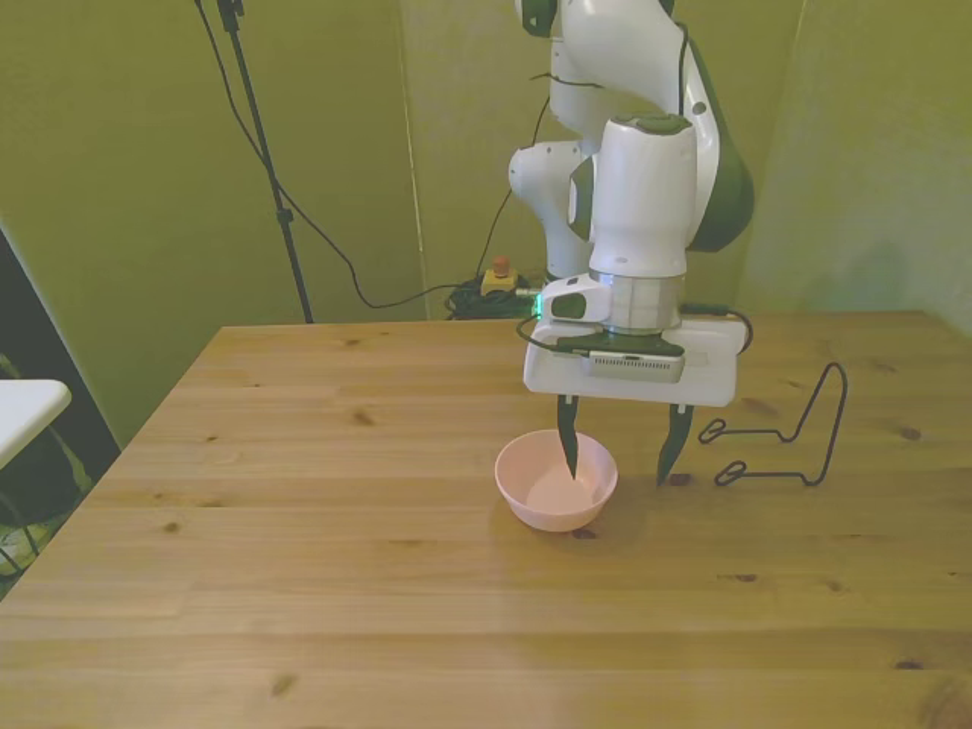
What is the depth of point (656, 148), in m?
0.474
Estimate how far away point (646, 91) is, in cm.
67.2
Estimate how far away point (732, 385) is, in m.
0.548
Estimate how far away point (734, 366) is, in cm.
54.2
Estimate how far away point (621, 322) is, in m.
0.524
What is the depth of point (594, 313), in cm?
53.2
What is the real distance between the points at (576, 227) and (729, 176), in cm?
15.0
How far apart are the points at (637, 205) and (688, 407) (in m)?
0.202
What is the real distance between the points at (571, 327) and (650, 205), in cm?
12.7
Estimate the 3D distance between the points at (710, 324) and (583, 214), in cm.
15.2
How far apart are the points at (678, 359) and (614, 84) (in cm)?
34.0
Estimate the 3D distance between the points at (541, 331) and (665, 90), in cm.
31.5
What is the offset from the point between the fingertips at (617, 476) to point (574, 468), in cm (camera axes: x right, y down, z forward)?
-4.5, -0.9, -0.6
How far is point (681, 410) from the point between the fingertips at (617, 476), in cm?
10.1
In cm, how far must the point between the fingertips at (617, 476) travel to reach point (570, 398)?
10.3
